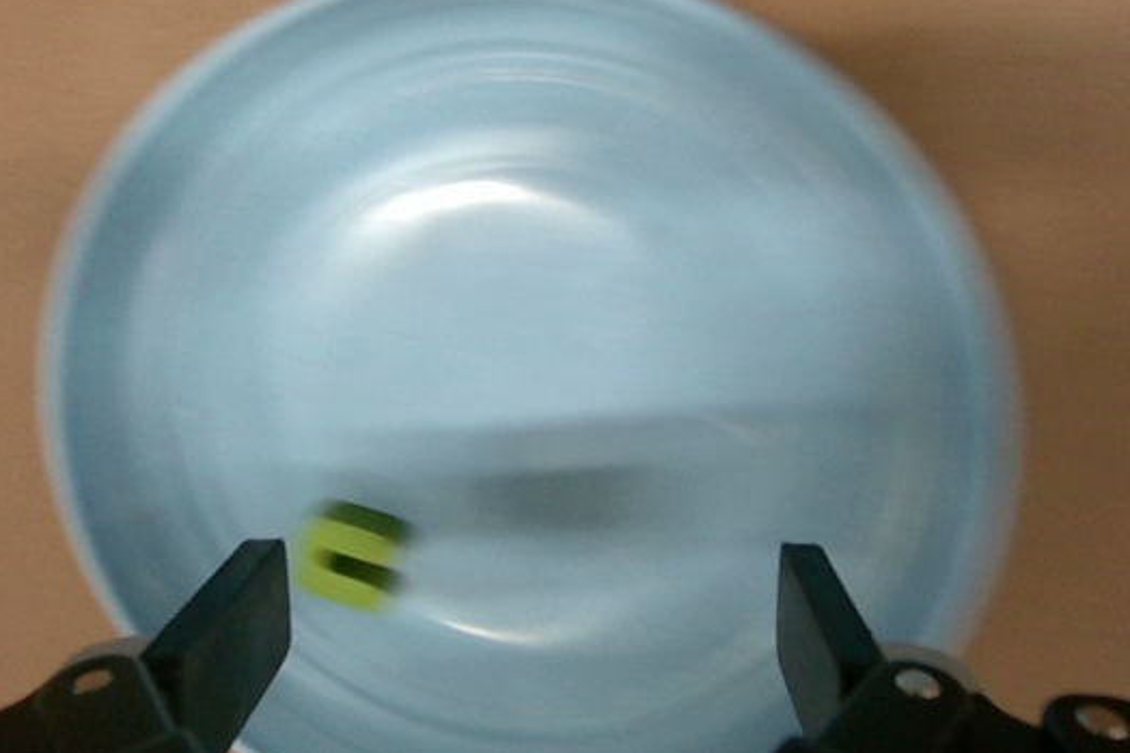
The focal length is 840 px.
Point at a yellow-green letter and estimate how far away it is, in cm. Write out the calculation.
Position in the image: (356, 553)
Endpoints: (300, 538), (394, 570)
Apparent span = sqrt((394 - 300)**2 + (570 - 538)**2) = 99 px
Physical span ~ 2.4 cm
Distance = focal length * physical span / apparent span = 840 * 2.4 / 99 = 20.4 cm
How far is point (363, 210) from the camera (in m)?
0.184
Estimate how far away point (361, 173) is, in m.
0.181
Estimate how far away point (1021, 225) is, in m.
0.178
